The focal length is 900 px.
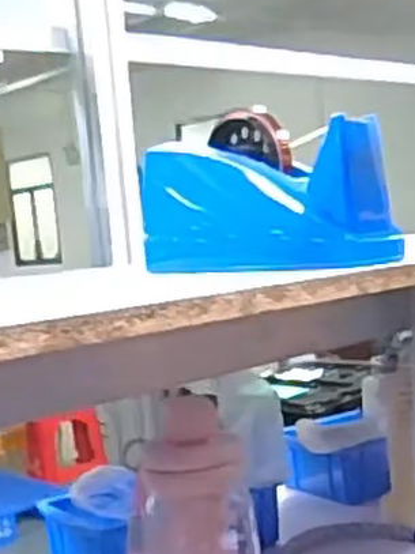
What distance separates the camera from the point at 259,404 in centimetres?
76.8

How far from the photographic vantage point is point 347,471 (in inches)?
36.31

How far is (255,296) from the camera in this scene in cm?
49.8

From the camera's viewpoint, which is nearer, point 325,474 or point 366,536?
point 366,536

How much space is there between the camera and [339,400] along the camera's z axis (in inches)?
47.58

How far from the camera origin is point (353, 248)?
1.990ft

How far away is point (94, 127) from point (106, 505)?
1.219 feet

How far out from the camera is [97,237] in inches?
36.08

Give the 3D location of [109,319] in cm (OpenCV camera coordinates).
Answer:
(-4.7, 2.1, 43.4)

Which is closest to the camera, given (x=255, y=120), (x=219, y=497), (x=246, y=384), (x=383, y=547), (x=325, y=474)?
(x=219, y=497)

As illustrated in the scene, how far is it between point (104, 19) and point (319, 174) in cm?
37.3

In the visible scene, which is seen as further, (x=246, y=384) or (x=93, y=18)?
(x=93, y=18)

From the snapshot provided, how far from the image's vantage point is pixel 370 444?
90.5cm

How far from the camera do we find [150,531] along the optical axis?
57.1 centimetres

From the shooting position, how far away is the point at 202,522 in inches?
22.15

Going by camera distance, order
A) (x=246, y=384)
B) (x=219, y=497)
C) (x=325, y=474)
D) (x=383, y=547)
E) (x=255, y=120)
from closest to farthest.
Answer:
(x=219, y=497) → (x=255, y=120) → (x=246, y=384) → (x=383, y=547) → (x=325, y=474)

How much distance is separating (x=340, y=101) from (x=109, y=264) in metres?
0.896

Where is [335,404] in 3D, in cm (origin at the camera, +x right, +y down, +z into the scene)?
(17.2, 17.2, 119.5)

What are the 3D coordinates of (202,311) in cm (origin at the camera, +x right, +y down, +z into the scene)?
(-0.3, 1.8, 47.4)

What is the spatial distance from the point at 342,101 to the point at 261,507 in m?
1.061

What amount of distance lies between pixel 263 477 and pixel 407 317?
0.223m

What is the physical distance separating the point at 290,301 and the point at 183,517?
0.161m

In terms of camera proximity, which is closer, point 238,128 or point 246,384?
point 238,128
